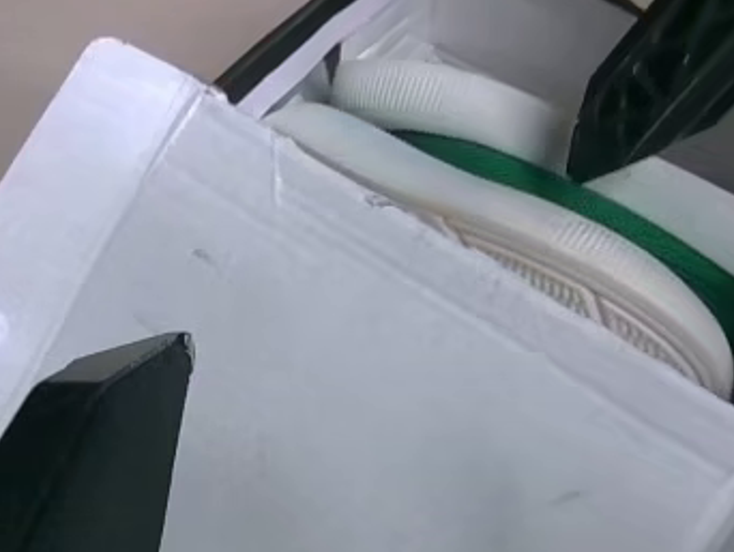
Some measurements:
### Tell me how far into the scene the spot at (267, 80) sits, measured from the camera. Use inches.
Seen from the camera, the spot at (267, 80) lies at a depth of 9.8 in.

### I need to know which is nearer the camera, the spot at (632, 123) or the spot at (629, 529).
Of the spot at (632, 123) and the spot at (629, 529), the camera is closer to the spot at (629, 529).

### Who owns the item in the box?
Can't tell from the photo.

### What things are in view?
White-soled shoes with some green fabric, a white box with its lid or flap, and two dark gripper fingers.

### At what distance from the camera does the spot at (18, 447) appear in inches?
The scene depth at the spot at (18, 447) is 2.7 in.

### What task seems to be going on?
Opening or closing a shoebox.

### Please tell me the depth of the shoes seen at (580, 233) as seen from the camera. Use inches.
In this image, the depth of the shoes seen at (580, 233) is roughly 8.1 in.

